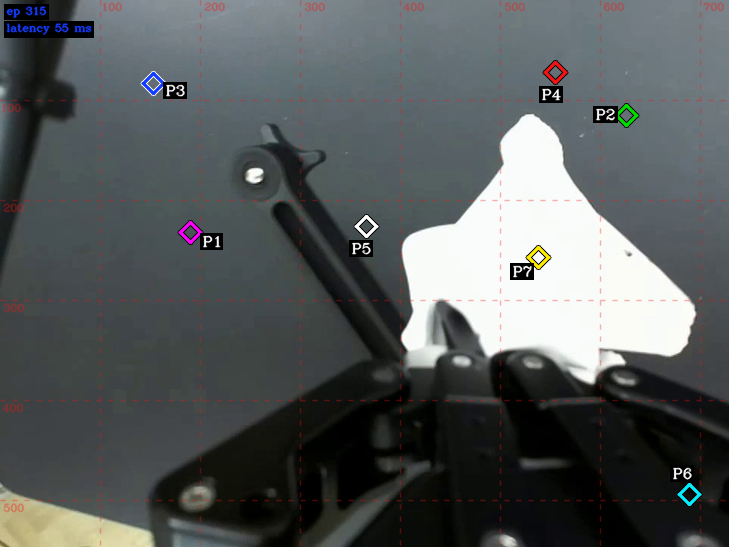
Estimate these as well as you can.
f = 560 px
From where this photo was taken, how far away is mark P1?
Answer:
52.3cm
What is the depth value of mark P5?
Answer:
48.4cm
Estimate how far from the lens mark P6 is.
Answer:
7.8cm
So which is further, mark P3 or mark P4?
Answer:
mark P3
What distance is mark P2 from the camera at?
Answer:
42.0cm
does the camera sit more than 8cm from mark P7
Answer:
yes
